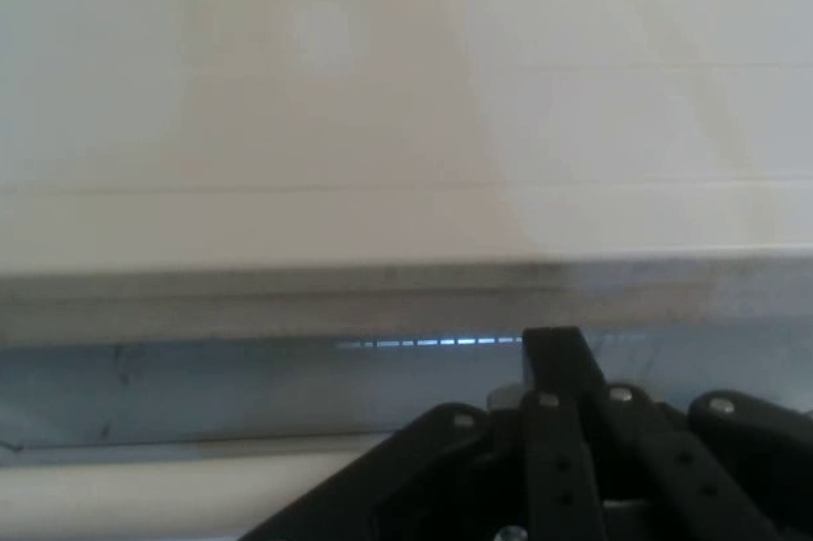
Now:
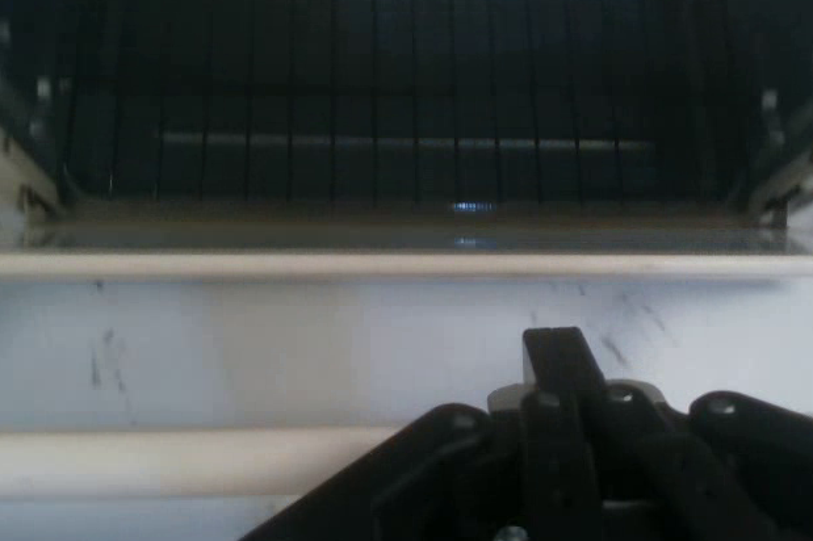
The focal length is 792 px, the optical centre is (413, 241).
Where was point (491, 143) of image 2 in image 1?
[493, 340]
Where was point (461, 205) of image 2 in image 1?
hidden
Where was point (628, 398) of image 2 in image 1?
on the gripper
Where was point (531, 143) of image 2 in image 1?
hidden
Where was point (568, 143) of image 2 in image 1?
hidden
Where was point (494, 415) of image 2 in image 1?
on the gripper
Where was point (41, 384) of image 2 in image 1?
out of view
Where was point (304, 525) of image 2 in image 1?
on the gripper
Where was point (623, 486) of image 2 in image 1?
on the gripper
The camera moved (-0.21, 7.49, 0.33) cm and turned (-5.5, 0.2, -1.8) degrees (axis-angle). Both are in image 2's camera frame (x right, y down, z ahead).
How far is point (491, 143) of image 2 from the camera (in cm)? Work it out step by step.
In image 1: (493, 340)
Lens distortion: small
Without the rotation = (493, 340) rotated by (5.5, -0.2, 1.8) degrees = (488, 266)
Shift in y = 266 - 143 = 123 px
Pixels from centre = 266 - 241 = 25 px
Depth = (focal length * move down - pixels from centre * move ahead) / shift = (792 * 7.49 - 25 * 0.33) / 123 = (5932.08 - 8.25) / 123 = 5923.83 / 123 = 48.2 cm
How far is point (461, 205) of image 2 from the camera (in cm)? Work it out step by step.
In image 1: hidden, so can't triangulate
Estimated depth ~ 46.6 cm
